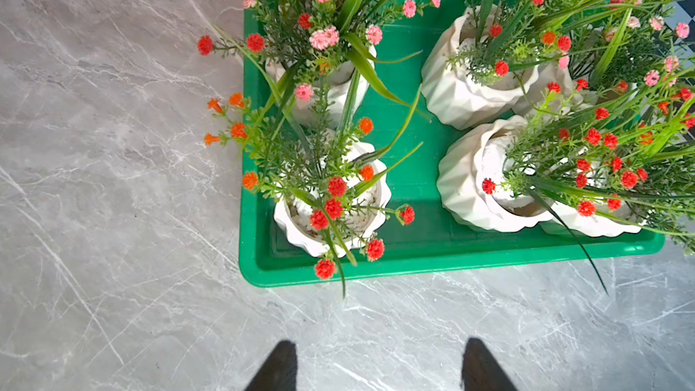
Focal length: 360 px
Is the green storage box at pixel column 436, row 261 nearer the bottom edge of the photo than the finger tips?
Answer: no
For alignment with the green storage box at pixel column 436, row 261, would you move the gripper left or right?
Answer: right
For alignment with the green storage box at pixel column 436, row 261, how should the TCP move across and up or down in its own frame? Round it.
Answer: right by 2 inches and down by 4 inches
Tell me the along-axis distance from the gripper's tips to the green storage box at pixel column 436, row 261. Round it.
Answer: 6 inches
